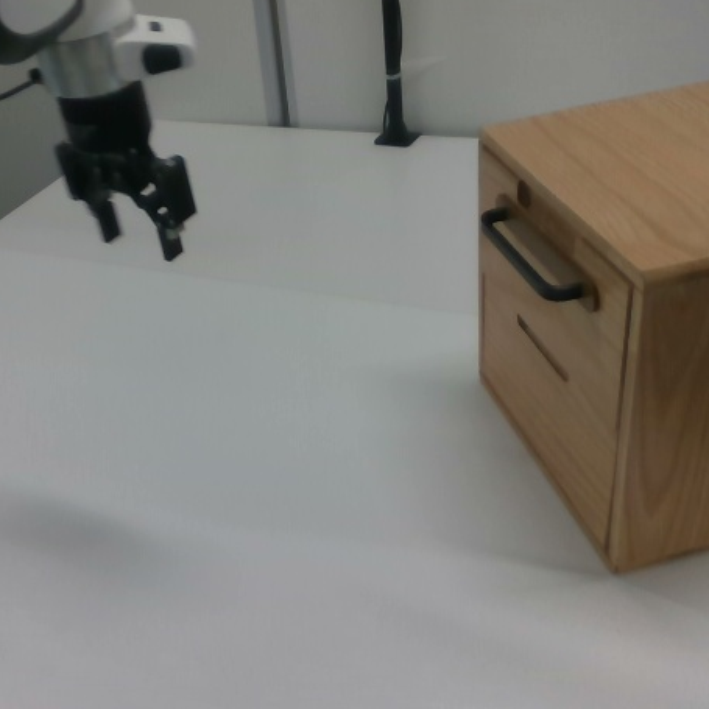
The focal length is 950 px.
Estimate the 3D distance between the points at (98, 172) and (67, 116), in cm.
6.5
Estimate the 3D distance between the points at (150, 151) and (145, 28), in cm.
10.5
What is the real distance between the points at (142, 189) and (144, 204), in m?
0.02
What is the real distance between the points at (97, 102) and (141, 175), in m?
0.07
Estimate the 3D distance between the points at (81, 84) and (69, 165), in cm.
13.2
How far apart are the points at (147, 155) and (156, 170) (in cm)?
2.7
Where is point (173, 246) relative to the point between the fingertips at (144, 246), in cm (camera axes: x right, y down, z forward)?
3.2, 0.4, -4.1
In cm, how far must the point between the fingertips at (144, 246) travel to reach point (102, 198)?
6.1
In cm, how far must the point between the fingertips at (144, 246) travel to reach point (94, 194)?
7.1
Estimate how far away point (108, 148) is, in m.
0.81
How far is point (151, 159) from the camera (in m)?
0.83
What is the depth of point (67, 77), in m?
0.76
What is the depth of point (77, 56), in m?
0.75
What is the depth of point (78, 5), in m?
0.71
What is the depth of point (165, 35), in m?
0.77
